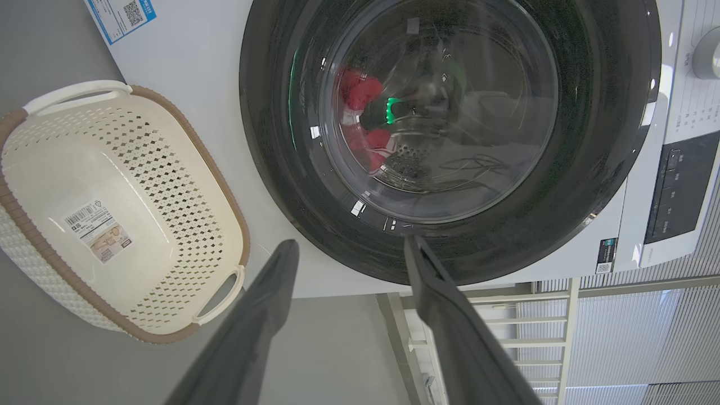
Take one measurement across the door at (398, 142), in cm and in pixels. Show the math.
True size: about 45.3 cm
Endpoints: (248, 142), (643, 142)
Size in the image = 643 - 248 = 395 px
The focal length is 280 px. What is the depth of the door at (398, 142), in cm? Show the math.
Depth = focal length * true size / size in the image = 280 * 45.3 / 395 = 32.1 cm
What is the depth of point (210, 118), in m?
0.409
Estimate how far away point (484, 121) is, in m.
0.380
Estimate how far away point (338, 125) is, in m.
0.426
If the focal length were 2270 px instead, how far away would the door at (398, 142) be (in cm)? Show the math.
Depth = focal length * true size / size in the image = 2270 * 45.3 / 395 = 260.3 cm
